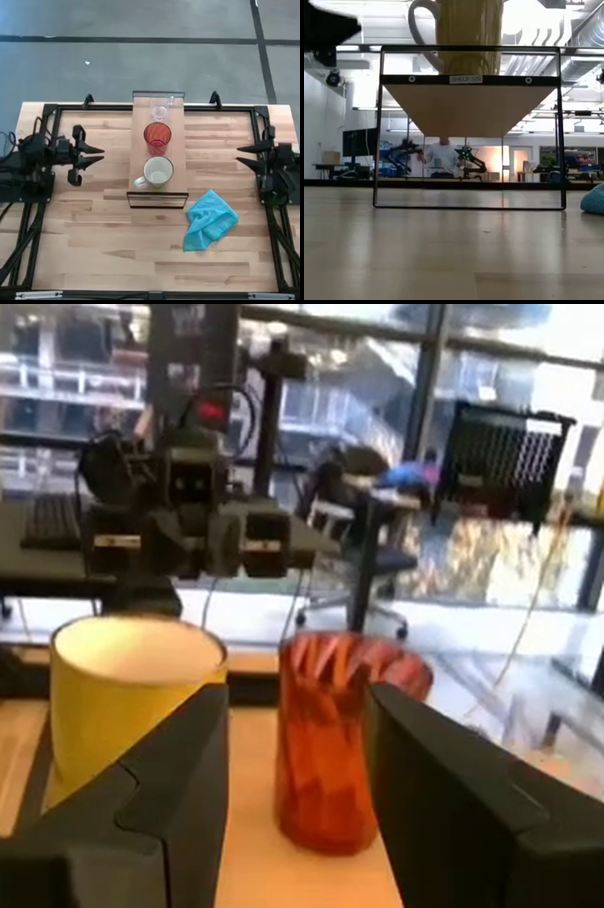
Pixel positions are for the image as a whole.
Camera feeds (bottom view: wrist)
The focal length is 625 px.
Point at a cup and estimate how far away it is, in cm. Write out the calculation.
Position in the image: (345, 734)
Edges: (350, 855), (356, 634)
Span in pixels = √((356 − 350)² + (855 − 634)²) = 221 px
Actual span ≈ 13.4 cm
Distance = focal length × actual span / span in pixels = 625 × 13.4 / 221 = 37.9 cm
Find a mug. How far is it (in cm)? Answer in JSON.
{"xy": [129, 707], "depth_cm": 29.5}
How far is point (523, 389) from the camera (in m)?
4.584
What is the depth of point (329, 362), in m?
4.349
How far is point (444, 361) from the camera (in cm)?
445.5
